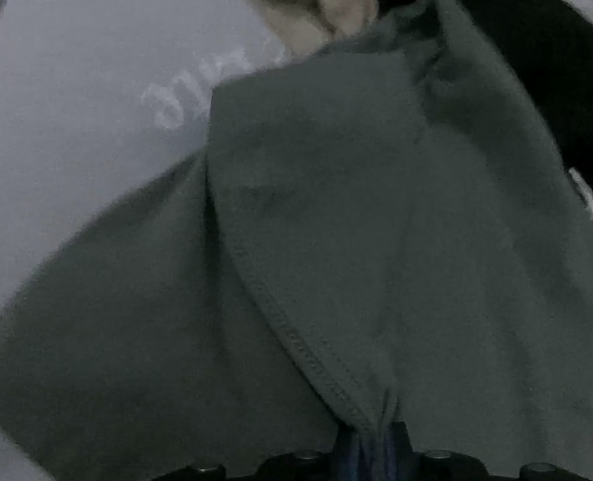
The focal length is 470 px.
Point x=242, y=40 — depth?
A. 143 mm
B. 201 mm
B.
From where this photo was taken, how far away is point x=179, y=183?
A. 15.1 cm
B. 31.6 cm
A.
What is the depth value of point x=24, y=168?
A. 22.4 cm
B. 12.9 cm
B.
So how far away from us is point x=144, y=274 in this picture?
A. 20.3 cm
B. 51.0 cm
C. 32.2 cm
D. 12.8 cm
D.
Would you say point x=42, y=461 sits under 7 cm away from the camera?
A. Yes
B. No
B.
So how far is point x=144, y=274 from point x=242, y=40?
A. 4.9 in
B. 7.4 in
A.
